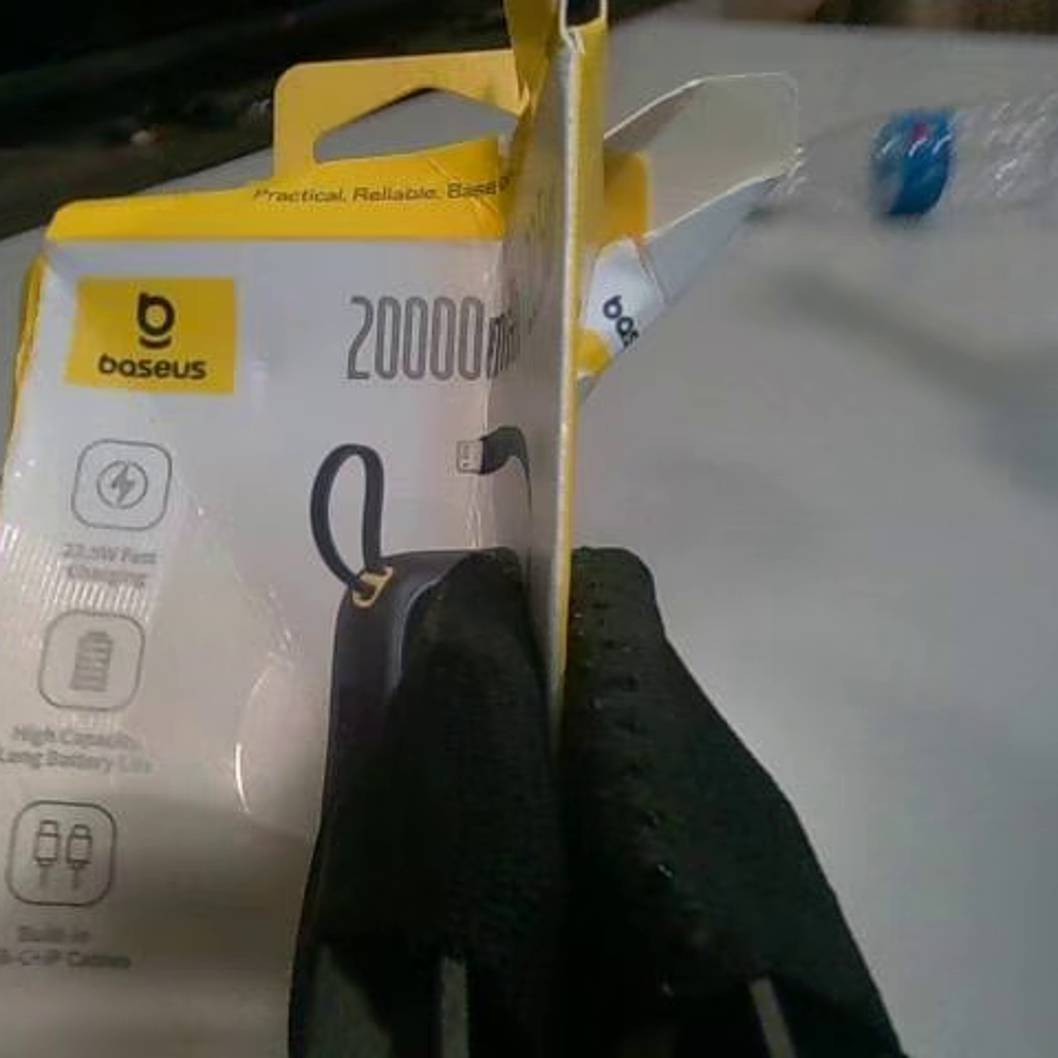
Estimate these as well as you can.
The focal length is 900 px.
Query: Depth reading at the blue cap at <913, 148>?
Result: approximately 0.437 metres
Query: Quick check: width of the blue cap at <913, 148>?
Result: approximately 0.038 metres
